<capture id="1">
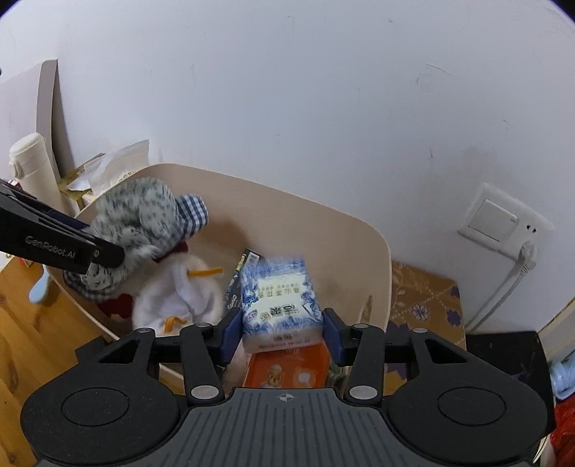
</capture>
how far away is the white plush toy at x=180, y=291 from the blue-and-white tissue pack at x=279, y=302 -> ~112 mm
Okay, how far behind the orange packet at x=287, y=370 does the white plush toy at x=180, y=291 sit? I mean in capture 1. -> ~52 mm
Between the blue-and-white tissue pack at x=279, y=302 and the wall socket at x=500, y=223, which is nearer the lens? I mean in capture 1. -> the blue-and-white tissue pack
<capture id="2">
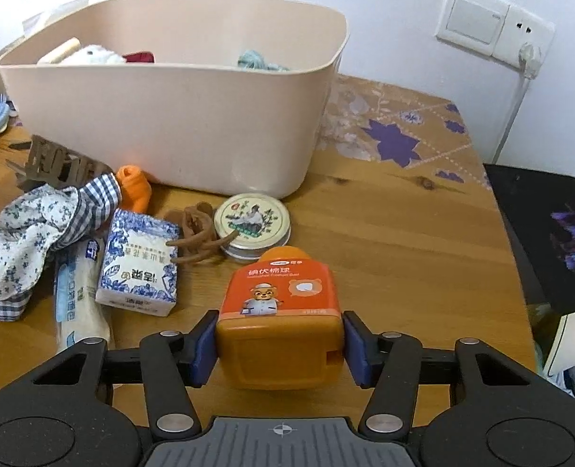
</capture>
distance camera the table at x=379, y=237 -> ~267 mm
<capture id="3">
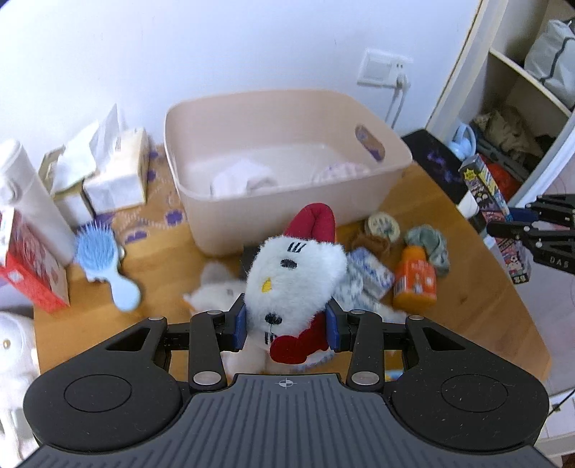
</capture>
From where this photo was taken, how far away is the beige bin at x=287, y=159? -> ~436 mm
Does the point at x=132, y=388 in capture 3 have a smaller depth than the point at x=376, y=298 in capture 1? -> yep
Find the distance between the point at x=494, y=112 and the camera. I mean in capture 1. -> ~214 mm
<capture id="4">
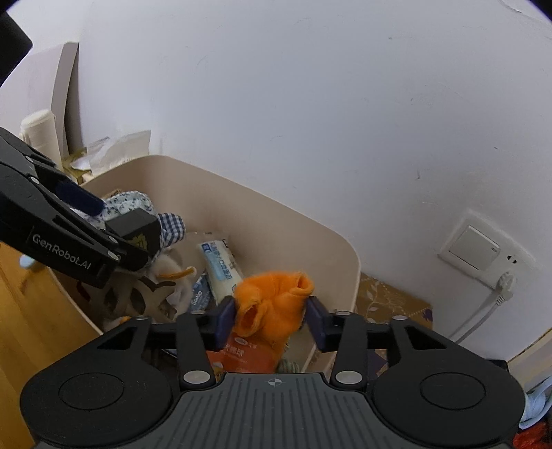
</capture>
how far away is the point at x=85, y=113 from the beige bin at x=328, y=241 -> ~589 mm
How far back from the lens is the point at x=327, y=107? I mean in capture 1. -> ~283 mm
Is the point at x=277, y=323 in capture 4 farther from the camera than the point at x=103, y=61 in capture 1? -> nope
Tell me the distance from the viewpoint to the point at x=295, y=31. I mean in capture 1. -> ~226 mm
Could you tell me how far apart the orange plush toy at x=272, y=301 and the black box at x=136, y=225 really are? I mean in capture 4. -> ~132 mm
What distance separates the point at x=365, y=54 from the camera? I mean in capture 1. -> ~226 mm
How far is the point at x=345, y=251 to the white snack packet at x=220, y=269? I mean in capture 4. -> ~130 mm
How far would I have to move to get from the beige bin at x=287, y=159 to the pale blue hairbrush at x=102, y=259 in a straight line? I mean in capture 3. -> ~322 mm
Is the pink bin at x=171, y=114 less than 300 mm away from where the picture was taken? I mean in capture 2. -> yep
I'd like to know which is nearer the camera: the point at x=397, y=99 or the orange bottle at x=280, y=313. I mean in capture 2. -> the orange bottle at x=280, y=313
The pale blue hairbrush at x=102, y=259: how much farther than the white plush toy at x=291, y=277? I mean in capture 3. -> ~141 mm
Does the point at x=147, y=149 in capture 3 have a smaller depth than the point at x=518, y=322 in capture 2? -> nope
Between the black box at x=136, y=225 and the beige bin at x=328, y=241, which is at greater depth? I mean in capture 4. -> the beige bin
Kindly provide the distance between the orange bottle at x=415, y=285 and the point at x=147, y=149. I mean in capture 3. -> ~439 mm
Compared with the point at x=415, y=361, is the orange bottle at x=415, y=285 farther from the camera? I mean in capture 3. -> yep
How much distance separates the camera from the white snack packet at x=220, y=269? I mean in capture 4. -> ~266 mm
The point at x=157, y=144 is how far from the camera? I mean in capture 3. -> ~424 mm
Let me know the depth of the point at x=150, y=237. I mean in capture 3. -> ~319 mm
